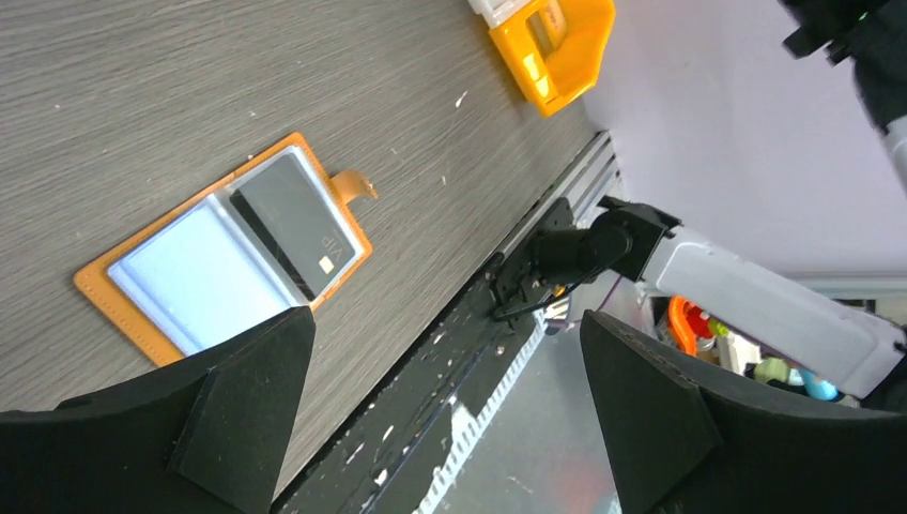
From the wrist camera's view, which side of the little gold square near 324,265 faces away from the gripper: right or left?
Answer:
left
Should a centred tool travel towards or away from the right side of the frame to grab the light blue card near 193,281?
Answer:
away from
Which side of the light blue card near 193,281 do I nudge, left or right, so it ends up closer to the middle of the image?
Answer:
left
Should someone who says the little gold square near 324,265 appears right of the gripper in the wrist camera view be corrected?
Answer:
yes
